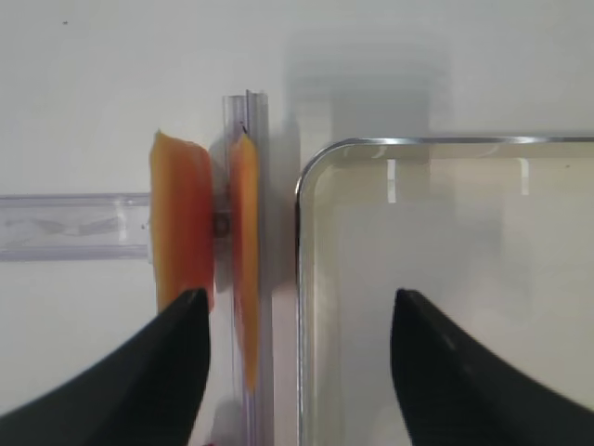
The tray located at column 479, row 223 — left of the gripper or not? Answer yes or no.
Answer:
No
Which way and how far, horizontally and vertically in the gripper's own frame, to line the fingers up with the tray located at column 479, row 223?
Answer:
9.8 cm right, 3.0 cm down.
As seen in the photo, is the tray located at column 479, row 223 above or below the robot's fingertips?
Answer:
Above.
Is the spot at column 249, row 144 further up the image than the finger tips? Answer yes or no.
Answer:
Yes.
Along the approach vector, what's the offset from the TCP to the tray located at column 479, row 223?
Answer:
12.2 cm forward.
